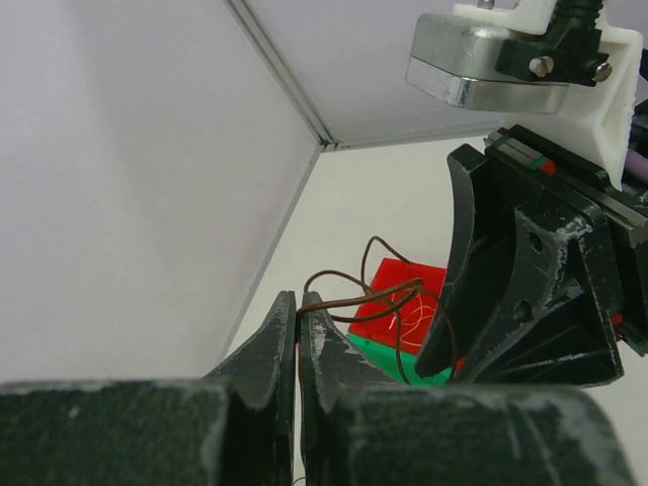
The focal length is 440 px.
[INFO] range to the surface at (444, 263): 662 mm.
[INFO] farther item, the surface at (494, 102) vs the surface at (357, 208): The surface at (357, 208).
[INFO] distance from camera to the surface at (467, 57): 125 mm.
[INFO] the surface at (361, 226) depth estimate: 790 mm.
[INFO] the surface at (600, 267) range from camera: 149 mm.
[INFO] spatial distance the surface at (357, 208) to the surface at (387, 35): 303 mm.
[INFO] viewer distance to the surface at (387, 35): 762 mm.
